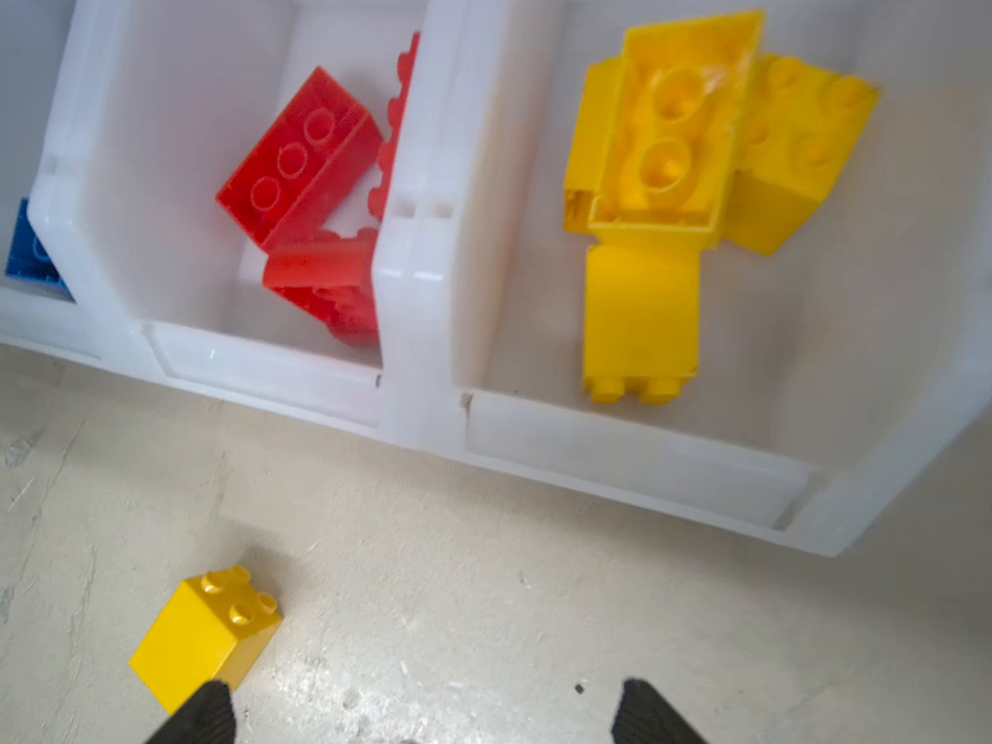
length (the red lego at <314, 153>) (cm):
6.6
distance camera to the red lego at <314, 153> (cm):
20.7
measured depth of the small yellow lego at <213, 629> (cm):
18.8
